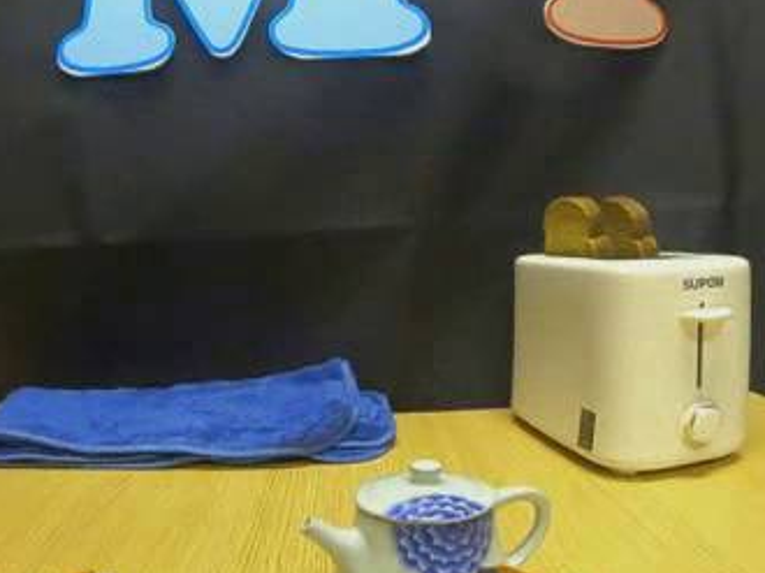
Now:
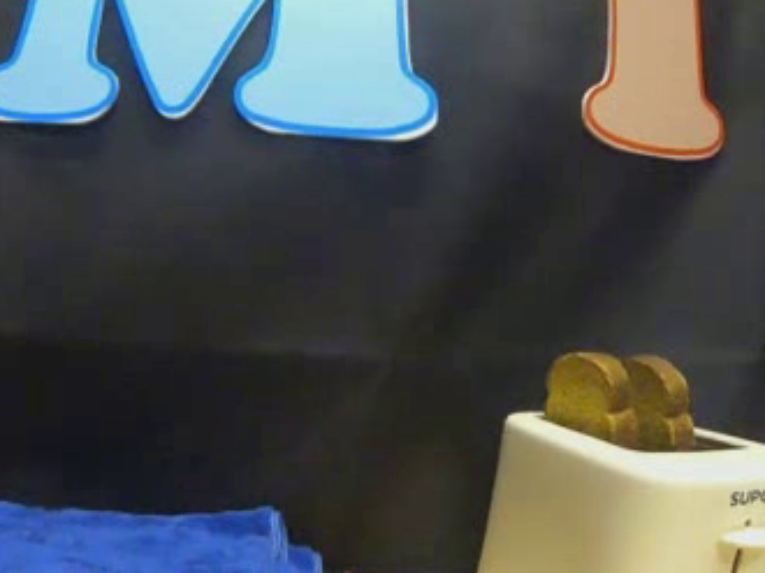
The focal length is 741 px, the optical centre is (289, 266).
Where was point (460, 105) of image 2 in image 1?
[446, 23]
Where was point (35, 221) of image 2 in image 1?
[123, 152]
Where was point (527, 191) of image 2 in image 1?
[509, 86]
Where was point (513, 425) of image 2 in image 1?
[520, 264]
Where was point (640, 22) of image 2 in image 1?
out of view
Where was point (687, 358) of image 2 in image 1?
[653, 201]
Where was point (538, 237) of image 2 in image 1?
[523, 123]
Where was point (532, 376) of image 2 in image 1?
[532, 228]
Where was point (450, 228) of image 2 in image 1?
[452, 122]
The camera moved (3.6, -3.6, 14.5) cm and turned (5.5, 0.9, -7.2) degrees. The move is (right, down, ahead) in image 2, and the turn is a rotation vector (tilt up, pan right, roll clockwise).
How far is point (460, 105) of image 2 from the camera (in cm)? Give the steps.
Same point in image 1: (446, 23)
Lens distortion: too large to triangulate
Depth by eye ≈ 54.3 cm
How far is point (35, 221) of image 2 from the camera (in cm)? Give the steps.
Same point in image 1: (123, 152)
Lens distortion: too large to triangulate
Depth by eye ≈ 53.0 cm
